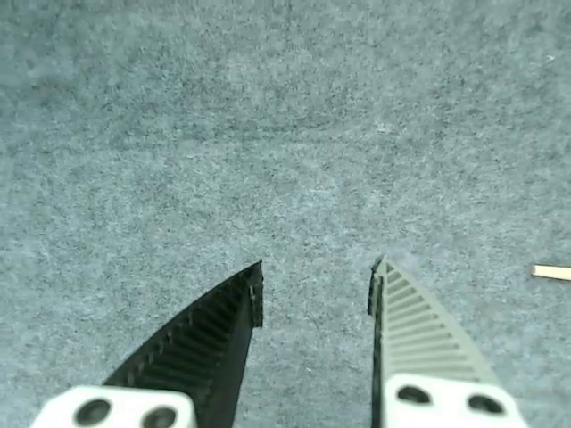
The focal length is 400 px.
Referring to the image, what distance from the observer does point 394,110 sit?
0.17m

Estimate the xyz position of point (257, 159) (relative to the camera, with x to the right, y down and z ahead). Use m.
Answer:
(-0.013, -0.025, 0.182)

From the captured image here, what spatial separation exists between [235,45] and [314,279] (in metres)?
0.11

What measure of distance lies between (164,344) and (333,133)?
0.12 metres

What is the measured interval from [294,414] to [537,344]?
124 millimetres

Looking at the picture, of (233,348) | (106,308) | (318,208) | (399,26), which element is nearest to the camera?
(233,348)

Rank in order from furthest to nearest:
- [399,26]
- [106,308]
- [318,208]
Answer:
[106,308] → [318,208] → [399,26]

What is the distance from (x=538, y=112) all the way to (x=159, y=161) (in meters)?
0.16

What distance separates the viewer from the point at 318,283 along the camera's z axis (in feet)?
0.64

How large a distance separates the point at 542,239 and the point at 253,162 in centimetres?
13.1

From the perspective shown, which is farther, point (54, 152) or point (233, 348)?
point (54, 152)

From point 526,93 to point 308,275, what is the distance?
0.393 ft

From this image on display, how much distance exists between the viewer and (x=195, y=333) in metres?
0.10

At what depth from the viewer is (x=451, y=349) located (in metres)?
0.09

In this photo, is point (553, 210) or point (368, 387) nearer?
point (553, 210)

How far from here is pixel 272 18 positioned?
0.541 feet

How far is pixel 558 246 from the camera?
6.96 inches

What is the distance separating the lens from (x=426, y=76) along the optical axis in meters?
0.16

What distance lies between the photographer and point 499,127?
0.545ft

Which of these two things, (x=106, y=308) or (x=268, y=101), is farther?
(x=106, y=308)

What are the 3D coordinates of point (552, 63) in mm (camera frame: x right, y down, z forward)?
(104, -58, 157)

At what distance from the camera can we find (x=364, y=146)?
17.4 centimetres

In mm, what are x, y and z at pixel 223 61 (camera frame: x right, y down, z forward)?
(-27, -65, 172)
